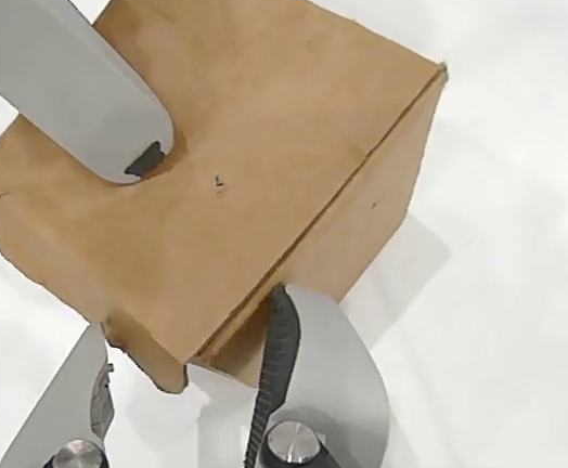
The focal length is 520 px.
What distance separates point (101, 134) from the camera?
110 mm

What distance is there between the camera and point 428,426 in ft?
0.54

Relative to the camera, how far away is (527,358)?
16.9 centimetres

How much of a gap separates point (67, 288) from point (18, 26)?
0.06 metres

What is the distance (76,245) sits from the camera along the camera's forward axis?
116 mm

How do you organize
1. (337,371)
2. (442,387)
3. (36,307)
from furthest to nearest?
(36,307)
(442,387)
(337,371)

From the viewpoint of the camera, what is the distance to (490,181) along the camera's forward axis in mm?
190

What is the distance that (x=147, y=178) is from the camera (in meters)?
0.12

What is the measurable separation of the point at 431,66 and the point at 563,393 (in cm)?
10.9

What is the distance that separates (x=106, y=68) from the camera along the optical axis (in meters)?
0.10

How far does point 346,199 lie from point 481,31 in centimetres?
12.7

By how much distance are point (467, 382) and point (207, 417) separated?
87mm

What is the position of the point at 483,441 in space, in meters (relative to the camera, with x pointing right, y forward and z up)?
(0.060, 0.161, -0.064)

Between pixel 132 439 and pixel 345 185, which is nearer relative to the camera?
pixel 345 185

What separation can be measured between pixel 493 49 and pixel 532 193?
56 millimetres

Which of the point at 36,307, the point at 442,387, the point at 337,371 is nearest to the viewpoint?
the point at 337,371

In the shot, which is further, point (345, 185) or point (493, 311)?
point (493, 311)

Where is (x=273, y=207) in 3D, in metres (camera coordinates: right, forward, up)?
(-0.004, 0.114, 0.005)

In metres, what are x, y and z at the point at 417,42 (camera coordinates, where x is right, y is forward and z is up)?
(0.046, 0.213, 0.068)

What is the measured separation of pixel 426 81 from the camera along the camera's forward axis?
0.12m

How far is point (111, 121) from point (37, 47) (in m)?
0.02

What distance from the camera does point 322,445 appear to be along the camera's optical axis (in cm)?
8.5

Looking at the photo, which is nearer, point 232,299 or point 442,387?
point 232,299
